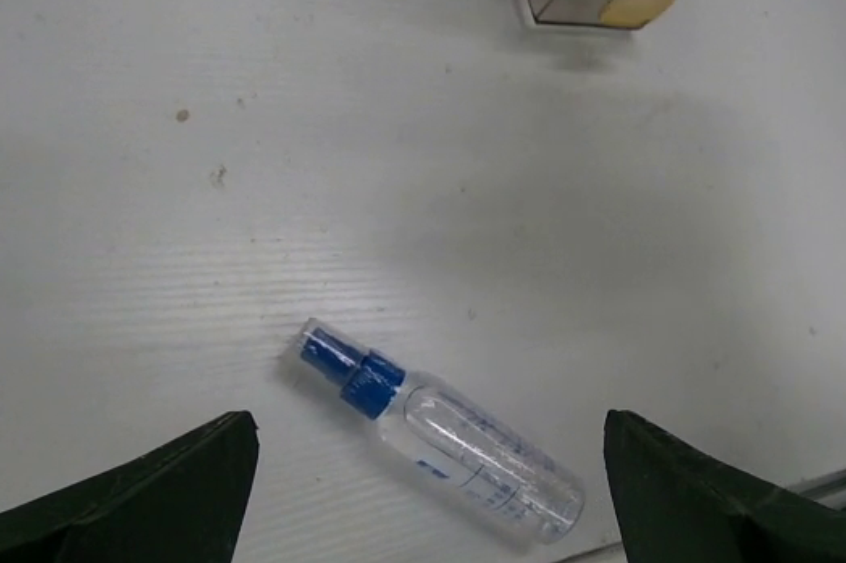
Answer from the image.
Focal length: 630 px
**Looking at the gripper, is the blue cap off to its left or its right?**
left

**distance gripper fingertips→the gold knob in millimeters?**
287

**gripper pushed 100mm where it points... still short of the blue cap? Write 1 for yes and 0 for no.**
0

